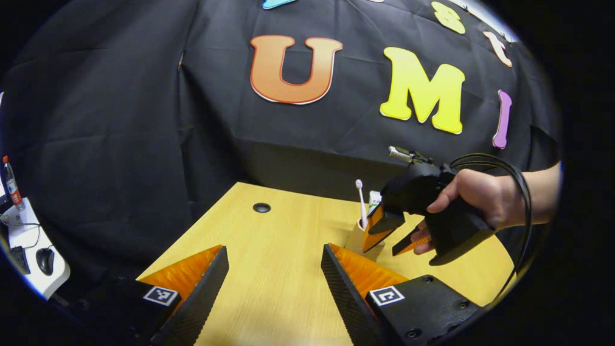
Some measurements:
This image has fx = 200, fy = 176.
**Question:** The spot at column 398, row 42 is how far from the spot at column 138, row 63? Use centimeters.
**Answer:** about 88.1 cm

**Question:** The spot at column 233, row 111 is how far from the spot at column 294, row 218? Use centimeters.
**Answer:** about 43.0 cm

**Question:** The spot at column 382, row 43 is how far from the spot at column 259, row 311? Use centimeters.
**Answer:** about 89.6 cm

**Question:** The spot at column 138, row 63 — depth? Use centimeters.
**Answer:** about 32.8 cm

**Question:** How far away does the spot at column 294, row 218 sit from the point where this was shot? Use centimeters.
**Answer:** about 54.6 cm

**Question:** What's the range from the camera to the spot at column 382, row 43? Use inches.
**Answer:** about 20.0 in

